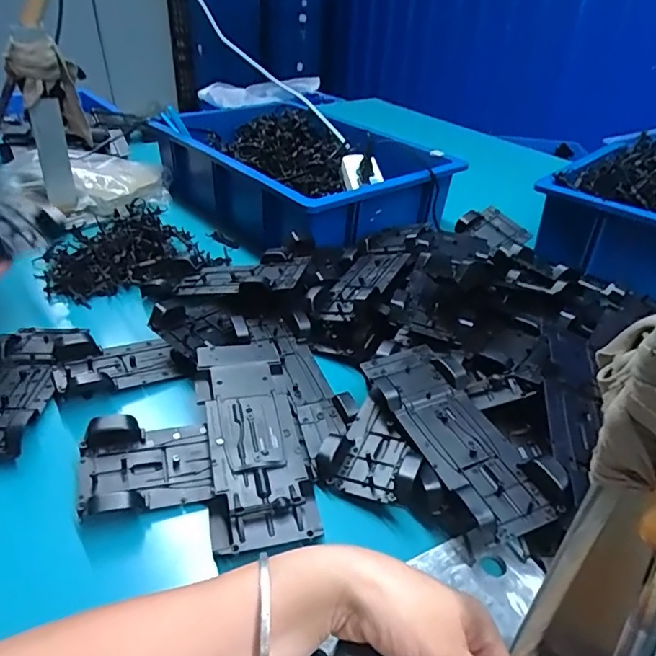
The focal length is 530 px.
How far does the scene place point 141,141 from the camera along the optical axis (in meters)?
1.064

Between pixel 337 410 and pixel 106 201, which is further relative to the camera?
pixel 106 201

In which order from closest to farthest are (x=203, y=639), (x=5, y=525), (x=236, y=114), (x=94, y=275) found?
(x=203, y=639) → (x=5, y=525) → (x=94, y=275) → (x=236, y=114)

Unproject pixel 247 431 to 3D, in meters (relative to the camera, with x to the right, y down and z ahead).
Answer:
(-0.064, 0.082, 0.418)

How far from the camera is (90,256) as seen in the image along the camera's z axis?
2.117 feet

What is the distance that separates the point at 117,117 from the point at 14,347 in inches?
25.89

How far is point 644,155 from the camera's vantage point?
0.702 m

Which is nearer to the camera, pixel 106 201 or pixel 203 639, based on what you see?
pixel 203 639

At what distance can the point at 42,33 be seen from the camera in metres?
0.599

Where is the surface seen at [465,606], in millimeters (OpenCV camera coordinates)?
(69, 140, 265)

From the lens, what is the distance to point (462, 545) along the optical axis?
0.375 meters

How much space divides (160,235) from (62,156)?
0.327 m

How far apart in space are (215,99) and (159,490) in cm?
172.2

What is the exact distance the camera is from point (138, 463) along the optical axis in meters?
0.407

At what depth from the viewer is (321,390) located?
0.511 metres

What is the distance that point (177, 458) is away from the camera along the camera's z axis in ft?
1.355

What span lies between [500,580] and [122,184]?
73.1 centimetres

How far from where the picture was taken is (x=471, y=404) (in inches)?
17.53

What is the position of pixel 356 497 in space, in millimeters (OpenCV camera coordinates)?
(22, 129, 402)

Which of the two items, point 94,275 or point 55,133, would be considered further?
point 55,133

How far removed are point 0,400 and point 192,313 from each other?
19.2cm

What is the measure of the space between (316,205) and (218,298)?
6.45 inches

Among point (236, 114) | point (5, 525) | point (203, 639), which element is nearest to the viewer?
point (203, 639)
